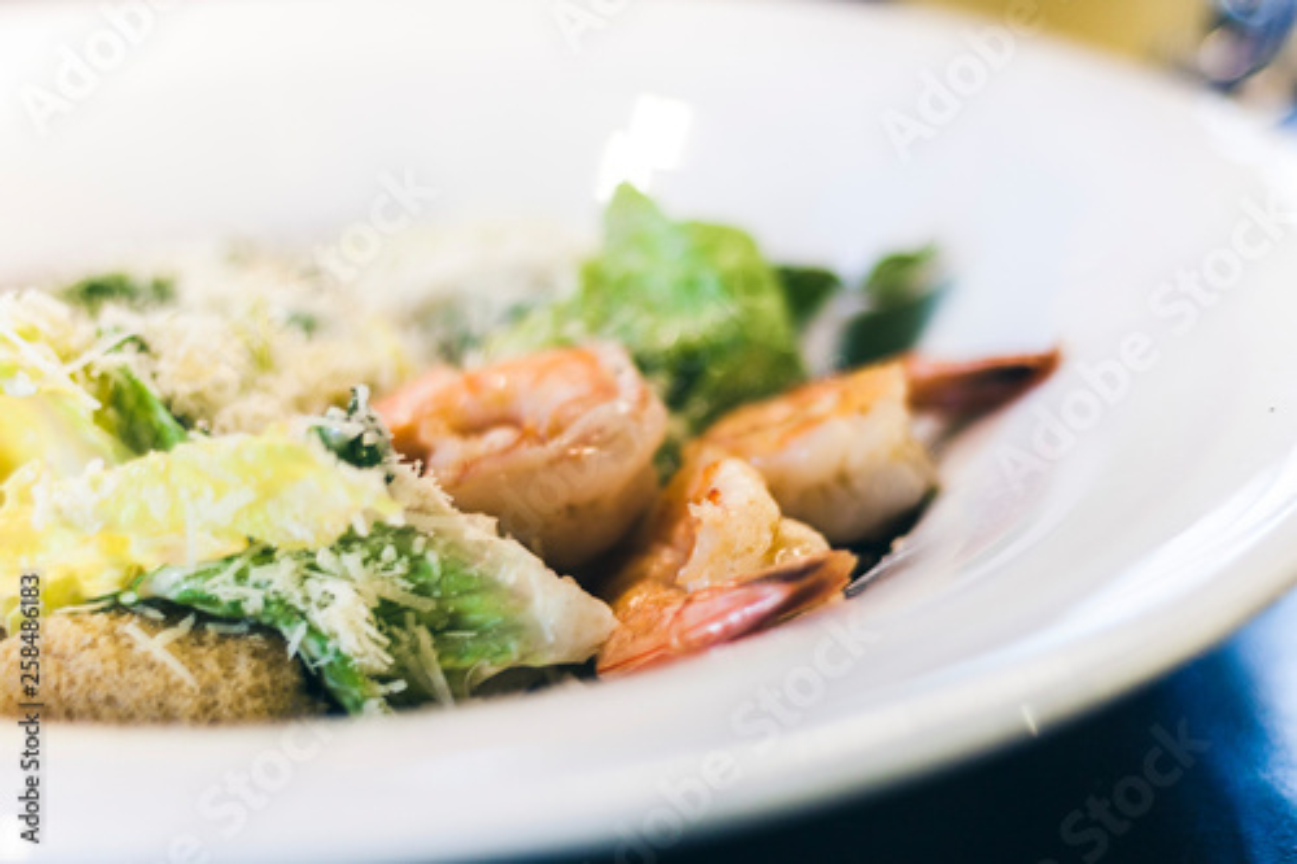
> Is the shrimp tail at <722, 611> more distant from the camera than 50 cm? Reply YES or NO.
NO.
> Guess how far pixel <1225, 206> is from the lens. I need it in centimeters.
Approximately 34.6 cm.
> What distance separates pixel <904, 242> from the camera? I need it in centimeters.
Approximately 41.3 cm.
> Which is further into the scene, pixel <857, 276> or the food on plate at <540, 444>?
Pixel <857, 276>.
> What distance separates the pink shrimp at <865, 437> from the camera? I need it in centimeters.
Approximately 31.8 cm.
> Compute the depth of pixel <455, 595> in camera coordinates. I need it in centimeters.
Approximately 26.3 cm.
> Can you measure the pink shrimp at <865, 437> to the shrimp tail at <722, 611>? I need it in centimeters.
Approximately 7.5 cm.
